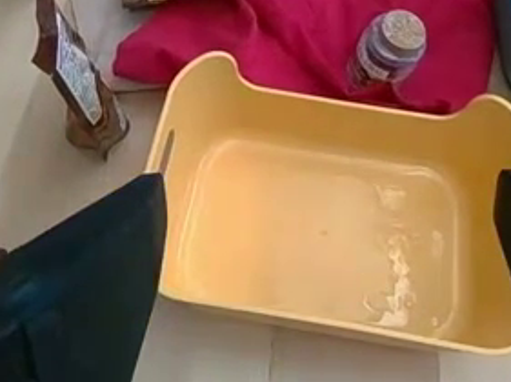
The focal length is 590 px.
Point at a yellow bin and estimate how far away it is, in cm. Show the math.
Pixel: (322, 215)
Edges: (328, 325), (361, 104)
Span in the image = √((361 - 328)² + (325 - 104)²) = 223 px
Actual span ≈ 13.4 cm
Depth = focal length · actual span / span in the image = 590 · 13.4 / 223 = 35.5 cm
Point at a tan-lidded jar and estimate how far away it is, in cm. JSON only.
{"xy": [388, 51], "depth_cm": 38.5}
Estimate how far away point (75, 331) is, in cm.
7.0
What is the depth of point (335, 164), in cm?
40.0
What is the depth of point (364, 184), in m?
0.39
